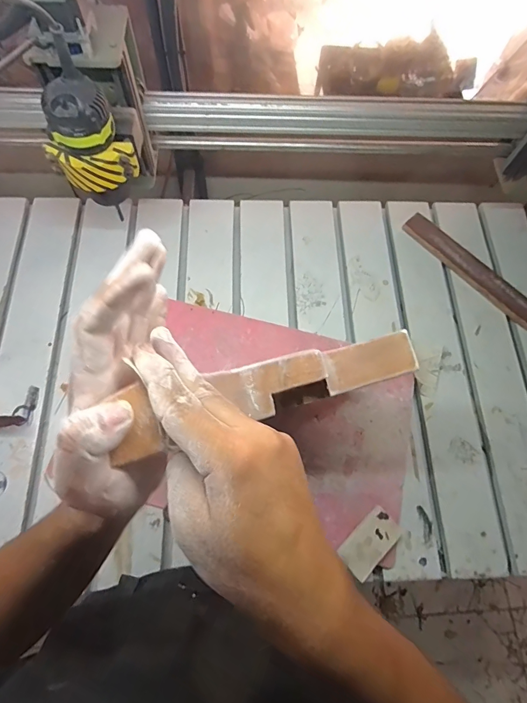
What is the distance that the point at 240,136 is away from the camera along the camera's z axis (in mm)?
653

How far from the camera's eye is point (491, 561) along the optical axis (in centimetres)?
59.7

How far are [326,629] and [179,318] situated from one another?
556 millimetres

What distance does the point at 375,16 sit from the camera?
1.977 metres

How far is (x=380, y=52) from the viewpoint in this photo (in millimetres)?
878

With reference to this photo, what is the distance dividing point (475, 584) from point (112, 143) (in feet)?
5.130

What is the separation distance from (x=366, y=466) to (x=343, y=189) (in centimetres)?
78.2

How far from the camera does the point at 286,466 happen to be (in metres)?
0.210

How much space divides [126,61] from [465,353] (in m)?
0.701

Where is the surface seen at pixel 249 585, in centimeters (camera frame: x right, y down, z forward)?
(-0.7, 11.0, 18.8)

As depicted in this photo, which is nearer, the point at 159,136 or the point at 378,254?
the point at 159,136

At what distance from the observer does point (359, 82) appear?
3.043 ft

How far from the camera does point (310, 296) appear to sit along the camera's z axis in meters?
0.735

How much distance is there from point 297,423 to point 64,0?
0.612 meters

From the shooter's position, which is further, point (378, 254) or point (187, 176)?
point (187, 176)

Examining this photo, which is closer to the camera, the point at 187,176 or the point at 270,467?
the point at 270,467

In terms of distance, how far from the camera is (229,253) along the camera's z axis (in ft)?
2.487

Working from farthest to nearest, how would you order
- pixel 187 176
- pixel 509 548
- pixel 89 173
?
pixel 187 176 → pixel 509 548 → pixel 89 173

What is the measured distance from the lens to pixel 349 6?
6.602ft

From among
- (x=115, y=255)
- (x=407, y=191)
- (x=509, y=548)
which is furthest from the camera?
(x=407, y=191)

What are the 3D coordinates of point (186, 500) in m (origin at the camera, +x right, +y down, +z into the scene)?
(-0.040, 0.076, 0.203)

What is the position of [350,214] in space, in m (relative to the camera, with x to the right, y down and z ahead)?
(0.179, -0.281, 0.796)

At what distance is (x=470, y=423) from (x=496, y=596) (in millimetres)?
986
